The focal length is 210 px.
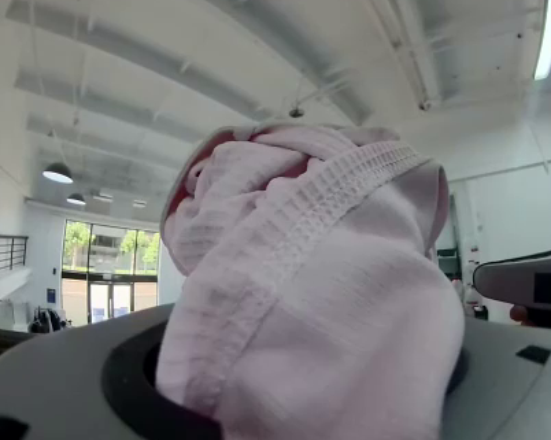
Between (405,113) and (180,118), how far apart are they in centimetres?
423.9

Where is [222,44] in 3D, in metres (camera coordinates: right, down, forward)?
(-0.704, -2.192, 2.035)

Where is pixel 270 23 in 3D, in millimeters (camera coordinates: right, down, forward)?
(-83, -2168, 1706)

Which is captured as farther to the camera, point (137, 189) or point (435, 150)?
point (137, 189)

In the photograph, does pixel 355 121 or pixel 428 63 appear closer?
pixel 428 63

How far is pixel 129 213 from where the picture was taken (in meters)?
5.36

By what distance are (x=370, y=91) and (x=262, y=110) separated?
75.70 inches

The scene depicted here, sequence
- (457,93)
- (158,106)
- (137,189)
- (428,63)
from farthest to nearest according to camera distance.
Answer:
(137,189) > (158,106) > (457,93) > (428,63)

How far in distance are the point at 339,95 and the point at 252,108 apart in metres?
1.54

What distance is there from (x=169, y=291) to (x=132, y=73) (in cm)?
581.1

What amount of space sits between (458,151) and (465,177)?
41.5cm

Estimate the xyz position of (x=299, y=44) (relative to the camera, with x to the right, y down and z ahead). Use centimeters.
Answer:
(27.2, -213.0, 198.0)

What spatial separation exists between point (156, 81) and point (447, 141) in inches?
180.59

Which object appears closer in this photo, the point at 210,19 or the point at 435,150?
the point at 210,19

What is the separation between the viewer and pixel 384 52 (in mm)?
1899

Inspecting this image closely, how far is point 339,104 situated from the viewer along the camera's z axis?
2.86 metres

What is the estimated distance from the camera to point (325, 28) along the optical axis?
5.581ft

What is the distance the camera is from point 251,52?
2165mm

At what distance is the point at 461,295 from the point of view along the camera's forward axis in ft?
10.05

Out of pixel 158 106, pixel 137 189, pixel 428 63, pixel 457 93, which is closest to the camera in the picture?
pixel 428 63

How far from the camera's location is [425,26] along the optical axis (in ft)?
4.46

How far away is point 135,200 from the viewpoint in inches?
210.62

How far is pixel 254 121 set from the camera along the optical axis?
3.48 m
